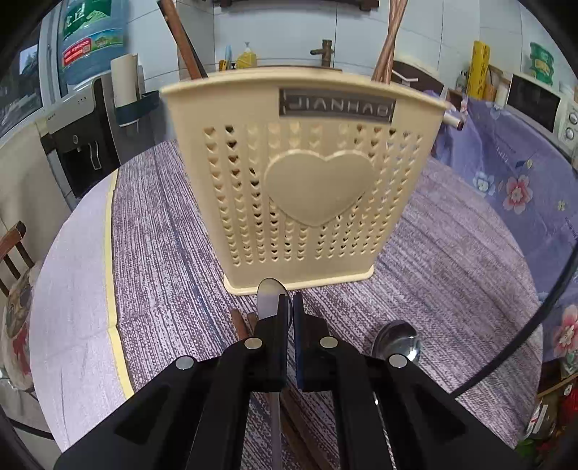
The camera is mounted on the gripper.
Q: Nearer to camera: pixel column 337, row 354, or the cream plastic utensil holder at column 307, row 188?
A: Pixel column 337, row 354
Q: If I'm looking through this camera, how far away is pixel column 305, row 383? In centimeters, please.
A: 6.4 cm
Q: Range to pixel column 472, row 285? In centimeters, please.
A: 18.0 cm
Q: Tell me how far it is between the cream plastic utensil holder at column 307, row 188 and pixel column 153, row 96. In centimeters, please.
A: 76.8 cm
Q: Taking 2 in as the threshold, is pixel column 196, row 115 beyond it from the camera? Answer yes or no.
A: Yes
